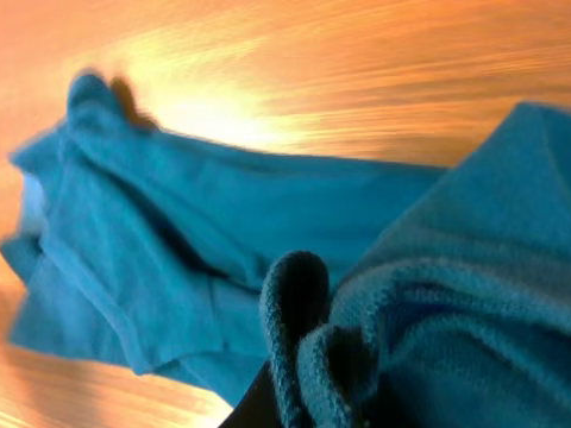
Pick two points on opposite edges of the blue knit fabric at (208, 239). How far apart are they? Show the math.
Physical span ≈ 18.7 cm
Edge pixels: (171, 376), (233, 148)
Span in the image = sqrt((233 - 171)^2 + (376 - 148)^2) = 236 px
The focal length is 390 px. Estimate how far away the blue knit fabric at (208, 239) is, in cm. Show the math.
Depth = focal length * physical span / span in the image = 390 * 18.7 / 236 = 30.9 cm
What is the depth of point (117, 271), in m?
0.323
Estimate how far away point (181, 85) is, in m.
0.325
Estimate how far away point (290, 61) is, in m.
0.282
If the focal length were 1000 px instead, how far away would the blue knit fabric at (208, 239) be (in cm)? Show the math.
Depth = focal length * physical span / span in the image = 1000 * 18.7 / 236 = 79.2 cm
